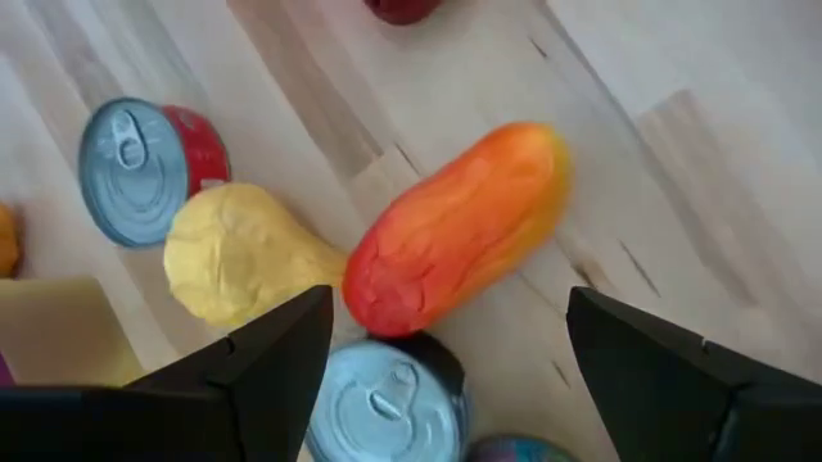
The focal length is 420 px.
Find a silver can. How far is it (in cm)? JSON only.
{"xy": [384, 404], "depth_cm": 20.0}
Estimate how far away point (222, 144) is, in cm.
24.9
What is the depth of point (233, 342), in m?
0.07
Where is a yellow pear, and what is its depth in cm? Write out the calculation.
Location: (244, 268)
Endpoints: (203, 319), (288, 211)
Span in the image = √((288 - 203)² + (319 - 211)²) = 137 px
Actual span ≈ 6.6 cm
Distance from the camera = focal length × actual span / span in the image = 420 × 6.6 / 137 = 20.2 cm
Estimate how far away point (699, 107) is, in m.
0.17
